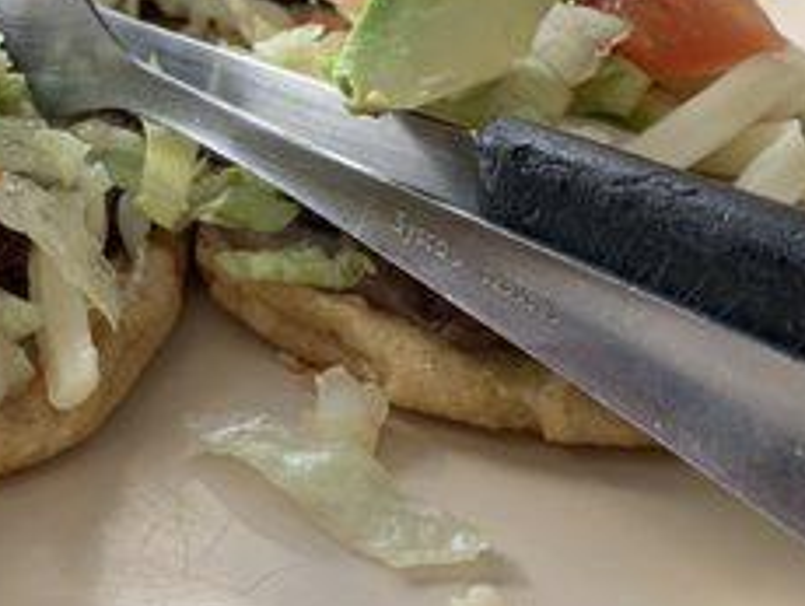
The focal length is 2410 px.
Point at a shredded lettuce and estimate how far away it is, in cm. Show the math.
Position in the image: (344, 481)
Edge pixels: (215, 422), (467, 562)
Apparent size = √((467 − 215)² + (562 − 422)²) = 288 px
Actual size ≈ 4.5 cm
Depth = focal length × actual size / apparent size = 2410 × 4.5 / 288 = 37.7 cm
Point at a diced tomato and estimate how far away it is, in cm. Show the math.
Position in the image: (687, 15)
Edge pixels: (586, 1), (778, 33)
Apparent size = √((778 − 586)² + (33 − 1)²) = 195 px
Actual size ≈ 3.5 cm
Depth = focal length × actual size / apparent size = 2410 × 3.5 / 195 = 43.3 cm
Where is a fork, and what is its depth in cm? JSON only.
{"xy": [610, 341], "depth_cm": 35.1}
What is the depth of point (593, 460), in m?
0.39
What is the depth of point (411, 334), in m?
0.41
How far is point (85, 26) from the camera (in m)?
0.47
